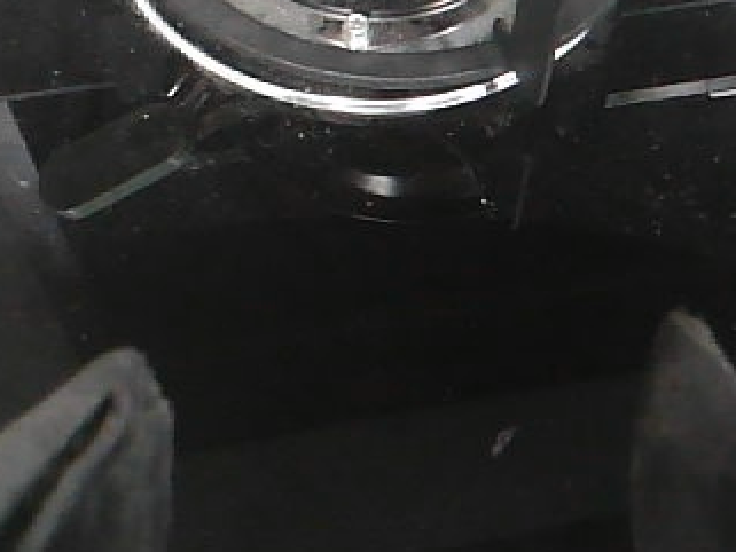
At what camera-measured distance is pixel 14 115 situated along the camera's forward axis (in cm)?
34.4

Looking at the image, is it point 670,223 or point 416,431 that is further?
point 670,223

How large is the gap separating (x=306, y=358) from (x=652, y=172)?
11.8 centimetres

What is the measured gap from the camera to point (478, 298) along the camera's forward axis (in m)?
0.313

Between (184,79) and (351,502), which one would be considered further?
(184,79)

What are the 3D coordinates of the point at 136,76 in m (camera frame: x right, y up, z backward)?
(-0.072, 0.062, -0.351)

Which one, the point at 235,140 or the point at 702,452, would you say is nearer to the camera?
the point at 702,452

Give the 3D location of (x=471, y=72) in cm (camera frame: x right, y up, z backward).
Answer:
(3.1, 6.2, -33.5)

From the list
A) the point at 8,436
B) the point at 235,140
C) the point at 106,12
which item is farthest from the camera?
the point at 106,12

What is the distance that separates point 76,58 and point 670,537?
288 millimetres

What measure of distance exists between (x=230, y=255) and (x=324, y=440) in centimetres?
6.1

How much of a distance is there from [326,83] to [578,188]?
8.2cm

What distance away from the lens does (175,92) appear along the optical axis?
0.348 m

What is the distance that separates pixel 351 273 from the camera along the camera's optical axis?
0.317m

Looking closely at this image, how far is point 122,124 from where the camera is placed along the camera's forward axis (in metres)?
0.342

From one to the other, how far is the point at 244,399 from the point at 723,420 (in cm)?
21.1

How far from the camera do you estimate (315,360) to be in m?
0.305

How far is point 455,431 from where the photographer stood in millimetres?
295

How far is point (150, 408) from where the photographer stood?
0.109 m

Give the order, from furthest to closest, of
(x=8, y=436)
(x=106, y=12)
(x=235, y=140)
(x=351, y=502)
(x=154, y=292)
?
(x=106, y=12)
(x=235, y=140)
(x=154, y=292)
(x=351, y=502)
(x=8, y=436)

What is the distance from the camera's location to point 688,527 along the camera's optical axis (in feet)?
0.345

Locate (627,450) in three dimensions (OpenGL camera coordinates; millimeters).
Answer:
(67, -45, -293)

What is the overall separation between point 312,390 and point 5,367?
8.1cm
